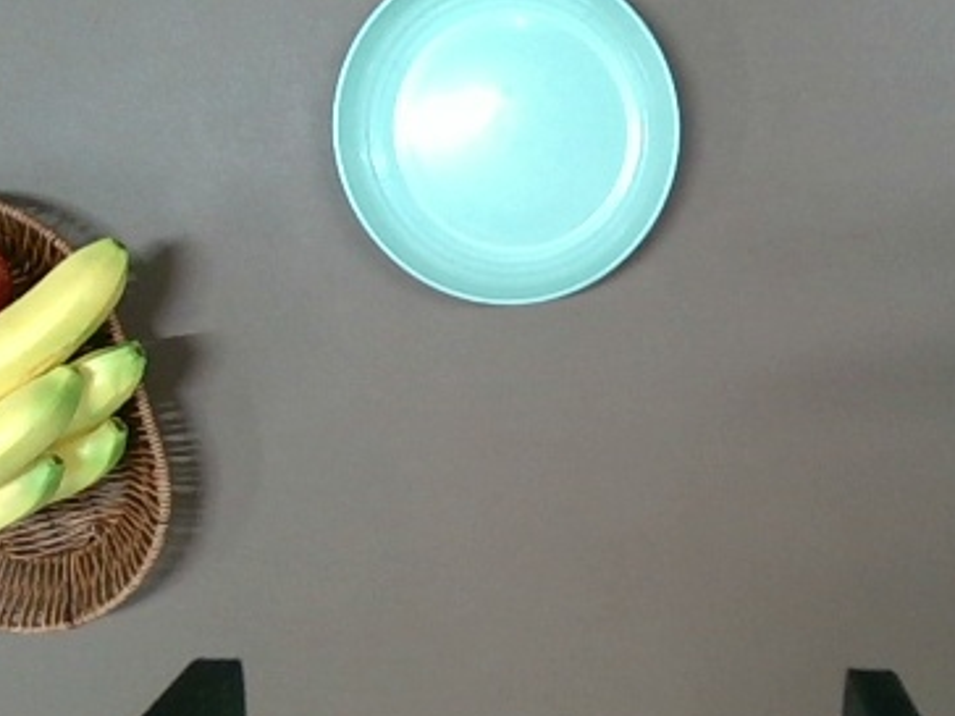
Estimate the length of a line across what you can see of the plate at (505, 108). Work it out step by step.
True span ≈ 19.7 cm
Edge pixels: (334, 127), (678, 127)
Span in the image = 678 - 334 = 344 px
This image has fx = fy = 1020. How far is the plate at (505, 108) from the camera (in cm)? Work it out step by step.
Depth = focal length × true span / span in the image = 1020 × 19.7 / 344 = 58.4 cm
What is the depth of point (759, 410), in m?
0.63
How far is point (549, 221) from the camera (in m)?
0.61
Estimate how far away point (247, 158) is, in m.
0.61
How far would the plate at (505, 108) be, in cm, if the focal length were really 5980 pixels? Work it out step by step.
Depth = focal length × true span / span in the image = 5980 × 19.7 / 344 = 342.5 cm
